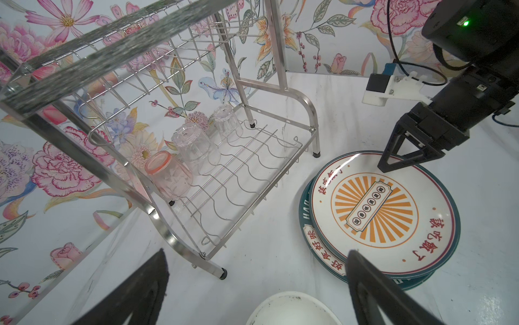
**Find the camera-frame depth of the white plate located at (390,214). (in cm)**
Approximately 29.1 cm

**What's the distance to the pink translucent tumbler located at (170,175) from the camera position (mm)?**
Approximately 374 mm

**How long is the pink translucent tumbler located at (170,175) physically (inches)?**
Approximately 3.9 in

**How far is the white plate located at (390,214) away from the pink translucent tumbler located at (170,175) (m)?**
Approximately 0.402 m

